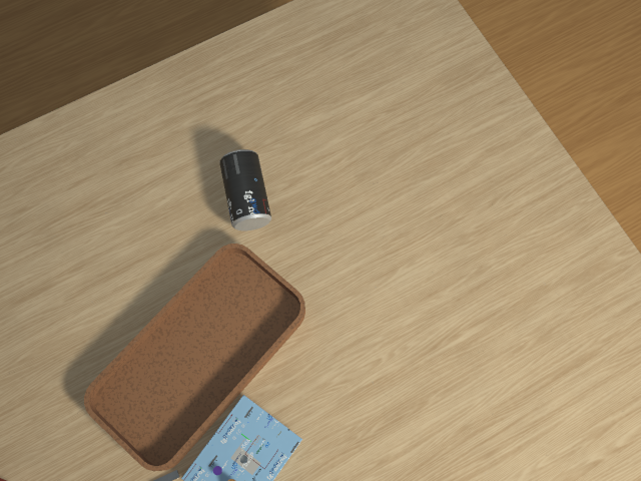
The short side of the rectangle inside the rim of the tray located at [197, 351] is 16 cm.
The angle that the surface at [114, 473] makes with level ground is 0°.
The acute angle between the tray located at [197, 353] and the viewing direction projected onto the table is 37°.
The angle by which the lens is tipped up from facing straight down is 17°.
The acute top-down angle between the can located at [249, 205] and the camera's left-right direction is 77°.
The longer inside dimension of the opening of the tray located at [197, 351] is 33 cm.
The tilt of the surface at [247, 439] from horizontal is 0°.
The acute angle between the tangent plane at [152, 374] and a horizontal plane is 0°.
